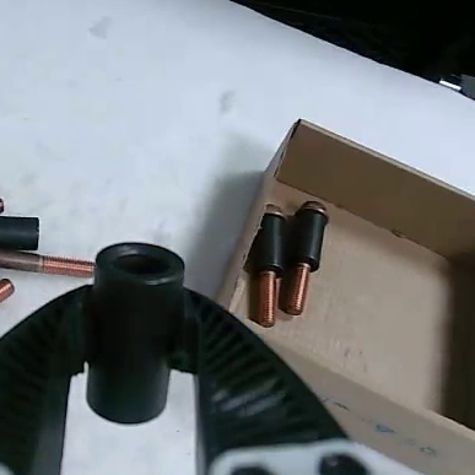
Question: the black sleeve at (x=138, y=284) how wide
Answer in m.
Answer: Close to 0.021 metres.

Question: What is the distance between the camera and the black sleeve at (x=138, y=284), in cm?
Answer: It's roughly 11.6 centimetres from the lens.

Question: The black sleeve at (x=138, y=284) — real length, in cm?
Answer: It measures roughly 4.3 centimetres.

